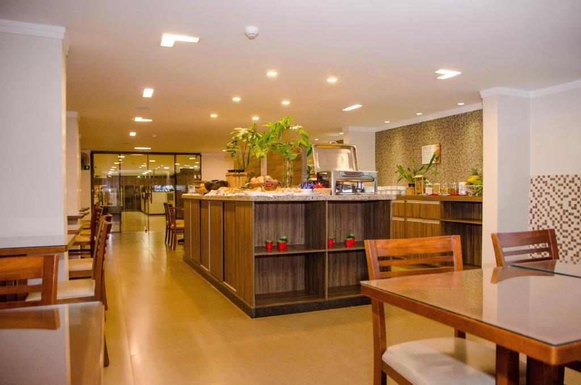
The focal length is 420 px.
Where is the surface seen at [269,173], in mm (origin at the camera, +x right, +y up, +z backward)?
(-474, 428, -9609)

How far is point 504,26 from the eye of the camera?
3539 millimetres

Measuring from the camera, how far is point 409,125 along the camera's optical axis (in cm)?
818

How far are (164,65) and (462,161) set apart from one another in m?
4.91

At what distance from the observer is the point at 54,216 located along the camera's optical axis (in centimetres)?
359

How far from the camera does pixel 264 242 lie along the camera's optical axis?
415 cm

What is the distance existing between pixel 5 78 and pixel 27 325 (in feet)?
9.72

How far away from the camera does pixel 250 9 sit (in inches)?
126

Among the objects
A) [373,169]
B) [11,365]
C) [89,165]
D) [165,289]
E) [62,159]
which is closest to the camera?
[11,365]

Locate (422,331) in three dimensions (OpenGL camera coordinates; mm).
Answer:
(1055, -1111, -3357)

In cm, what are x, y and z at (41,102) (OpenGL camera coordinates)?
(-211, 76, -355)

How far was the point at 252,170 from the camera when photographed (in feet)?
34.8

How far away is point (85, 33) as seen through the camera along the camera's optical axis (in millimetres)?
3684

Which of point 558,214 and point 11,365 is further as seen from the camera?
point 558,214

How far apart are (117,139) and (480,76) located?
862 centimetres

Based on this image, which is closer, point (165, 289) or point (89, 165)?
point (165, 289)

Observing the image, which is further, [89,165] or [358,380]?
[89,165]

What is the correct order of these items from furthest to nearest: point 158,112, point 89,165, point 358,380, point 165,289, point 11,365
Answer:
point 89,165 → point 158,112 → point 165,289 → point 358,380 → point 11,365

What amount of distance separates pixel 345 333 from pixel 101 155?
11817mm

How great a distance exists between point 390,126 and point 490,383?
7662 mm

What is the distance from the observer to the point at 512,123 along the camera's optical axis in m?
5.85

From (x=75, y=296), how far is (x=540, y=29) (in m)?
4.21

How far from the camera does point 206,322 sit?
3.60 metres
